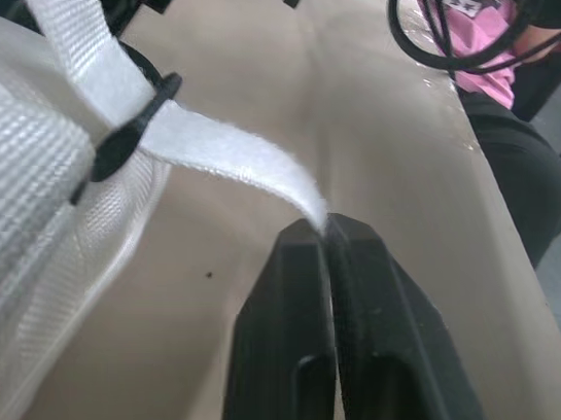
Query: depth from camera for the spot at pixel <159, 108>
No need to be exact. Tell me briefly.
Result: The spot at pixel <159, 108> appears at a camera distance of 8 centimetres.
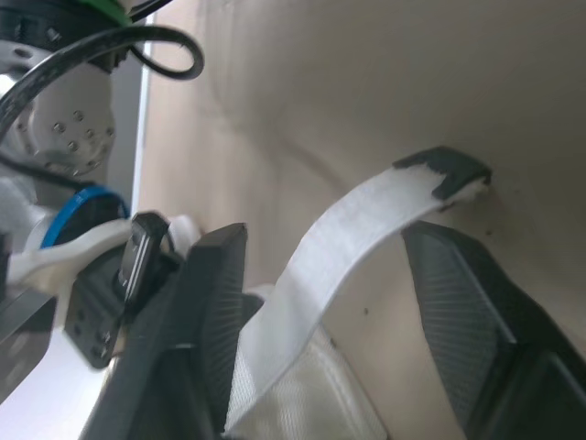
Query: depth from camera for the spot at pixel <402, 173>
No need to be exact. Tell me briefly.
Result: The spot at pixel <402, 173> appears at a camera distance of 10 centimetres.
